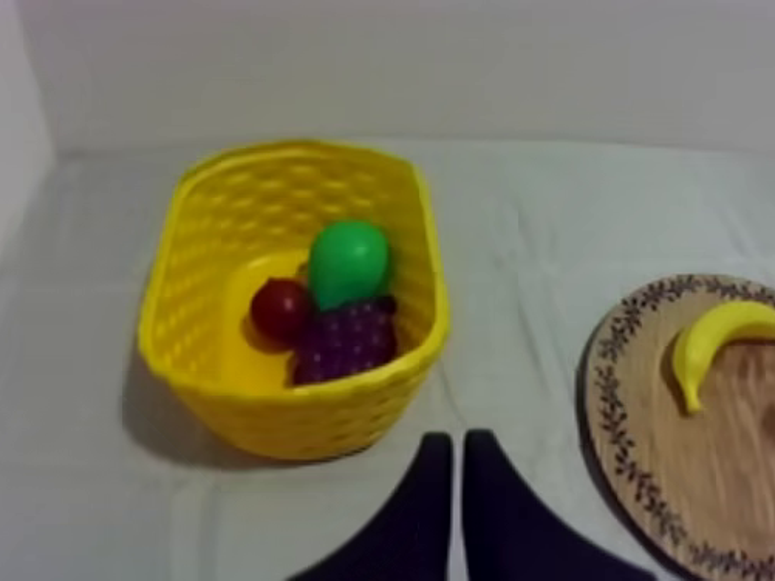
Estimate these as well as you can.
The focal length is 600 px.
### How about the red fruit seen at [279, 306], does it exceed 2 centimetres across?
yes

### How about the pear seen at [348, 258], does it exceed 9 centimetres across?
no

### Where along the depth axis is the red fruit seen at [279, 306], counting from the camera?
The camera is 41.2 centimetres from the red fruit seen at [279, 306].

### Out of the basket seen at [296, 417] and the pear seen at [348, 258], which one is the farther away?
the pear

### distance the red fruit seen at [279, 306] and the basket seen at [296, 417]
I get 12.1 centimetres.

